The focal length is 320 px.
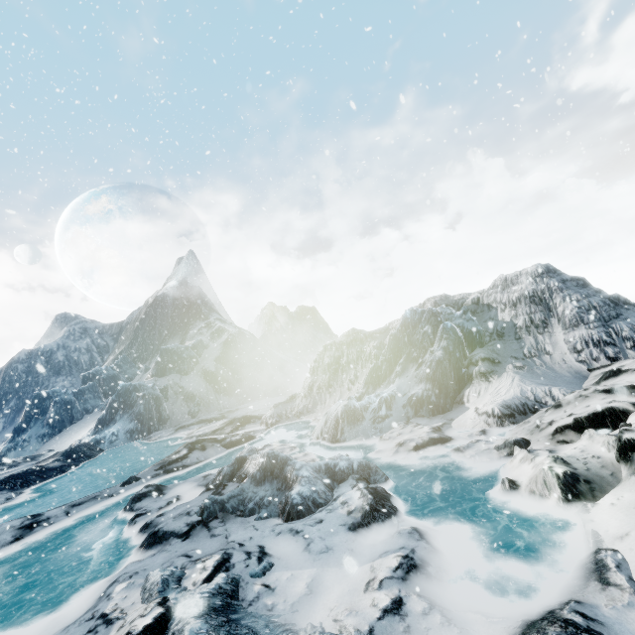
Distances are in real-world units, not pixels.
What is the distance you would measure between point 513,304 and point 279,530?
48.7 ft

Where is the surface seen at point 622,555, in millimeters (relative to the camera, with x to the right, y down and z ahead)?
(3904, 3041, 4062)

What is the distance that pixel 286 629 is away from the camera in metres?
4.16

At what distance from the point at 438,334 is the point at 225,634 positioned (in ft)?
49.0

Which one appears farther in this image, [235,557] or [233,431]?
[233,431]

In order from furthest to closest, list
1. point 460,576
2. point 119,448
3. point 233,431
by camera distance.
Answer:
point 119,448 > point 233,431 > point 460,576

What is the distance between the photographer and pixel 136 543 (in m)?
8.01

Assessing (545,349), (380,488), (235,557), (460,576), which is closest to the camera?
(460,576)

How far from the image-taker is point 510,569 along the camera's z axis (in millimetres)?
4684

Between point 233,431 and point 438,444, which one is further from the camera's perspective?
point 233,431

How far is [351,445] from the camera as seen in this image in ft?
40.5

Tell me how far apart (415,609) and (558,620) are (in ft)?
5.13

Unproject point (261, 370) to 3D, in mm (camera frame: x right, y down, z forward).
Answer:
(-7763, 7351, 43969)

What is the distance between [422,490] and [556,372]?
8275mm

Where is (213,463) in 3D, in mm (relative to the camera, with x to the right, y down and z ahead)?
(-4855, 6853, 14867)

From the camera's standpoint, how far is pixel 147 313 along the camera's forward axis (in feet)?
198

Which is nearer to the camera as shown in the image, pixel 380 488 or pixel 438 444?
pixel 380 488

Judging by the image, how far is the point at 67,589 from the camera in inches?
272

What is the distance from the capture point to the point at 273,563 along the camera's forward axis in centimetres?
566

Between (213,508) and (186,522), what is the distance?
687mm

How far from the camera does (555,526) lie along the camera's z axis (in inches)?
211

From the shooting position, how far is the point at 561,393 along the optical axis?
1041 centimetres

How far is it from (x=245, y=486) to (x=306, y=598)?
4251 mm
